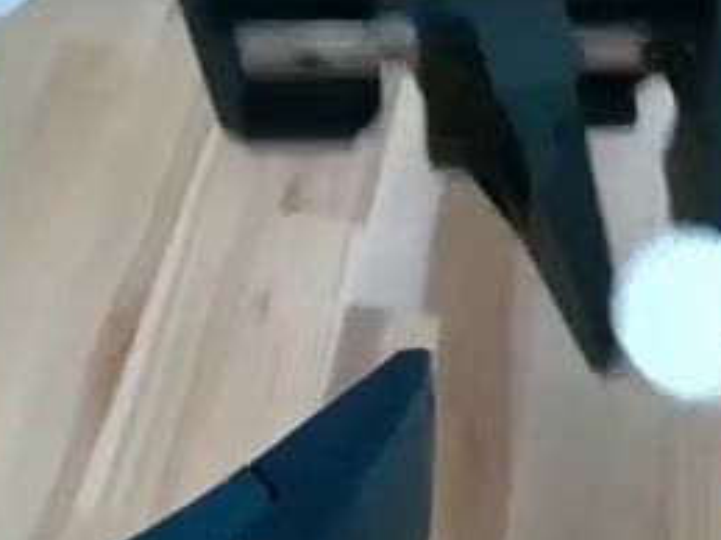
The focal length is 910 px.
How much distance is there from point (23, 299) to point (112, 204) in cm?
5.7

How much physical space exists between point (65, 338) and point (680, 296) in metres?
0.338

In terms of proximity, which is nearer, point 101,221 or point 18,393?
point 18,393

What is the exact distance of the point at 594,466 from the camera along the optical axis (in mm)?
387

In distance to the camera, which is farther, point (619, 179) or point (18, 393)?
point (619, 179)

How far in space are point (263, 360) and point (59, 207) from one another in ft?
0.407

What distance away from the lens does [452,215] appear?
439 mm

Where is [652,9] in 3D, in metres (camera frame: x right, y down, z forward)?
(0.064, -0.057, 0.188)

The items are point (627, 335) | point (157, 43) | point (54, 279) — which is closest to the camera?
point (627, 335)

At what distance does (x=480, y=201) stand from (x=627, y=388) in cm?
11.5

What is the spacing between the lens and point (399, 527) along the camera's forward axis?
0.085 m

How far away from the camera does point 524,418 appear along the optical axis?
0.397 metres

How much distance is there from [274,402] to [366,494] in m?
0.339

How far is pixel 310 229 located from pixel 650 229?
16.6cm

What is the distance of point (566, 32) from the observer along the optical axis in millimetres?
180

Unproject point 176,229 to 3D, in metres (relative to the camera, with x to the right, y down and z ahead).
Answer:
(-0.084, -0.019, 0.443)

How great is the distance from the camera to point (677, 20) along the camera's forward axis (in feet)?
0.618

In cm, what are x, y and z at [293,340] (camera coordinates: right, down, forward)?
(-2.8, 3.1, 41.8)

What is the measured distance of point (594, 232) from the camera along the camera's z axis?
17.3cm

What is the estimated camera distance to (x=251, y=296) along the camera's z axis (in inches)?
16.83

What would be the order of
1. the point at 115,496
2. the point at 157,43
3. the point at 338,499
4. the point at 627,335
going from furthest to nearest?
the point at 157,43 → the point at 115,496 → the point at 627,335 → the point at 338,499

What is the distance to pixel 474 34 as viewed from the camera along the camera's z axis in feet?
0.599
